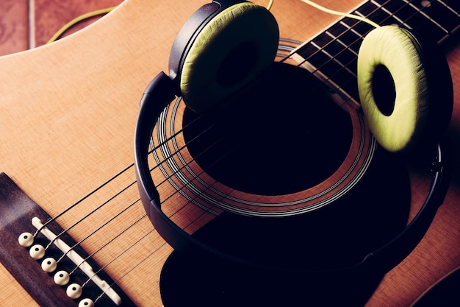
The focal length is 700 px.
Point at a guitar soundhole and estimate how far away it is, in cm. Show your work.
Pixel: (272, 135)
Edge pixels: (188, 149), (350, 121)
Size in pixels = sqrt((350 - 188)^2 + (149 - 121)^2) = 164 px
Physical size: about 10.5 cm
Distance = focal length * physical size / size in pixels = 700 * 10.5 / 164 = 44.8 cm
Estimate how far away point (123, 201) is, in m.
0.415
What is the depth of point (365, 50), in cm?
40.2
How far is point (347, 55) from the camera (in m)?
0.467
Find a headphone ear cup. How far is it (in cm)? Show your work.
Pixel: (403, 87)
Edge pixels: (386, 26), (418, 145)
Size in pixels = sqrt((418 - 386)^2 + (145 - 26)^2) = 123 px
Physical size: about 6.7 cm
Distance = focal length * physical size / size in pixels = 700 * 6.7 / 123 = 38.1 cm
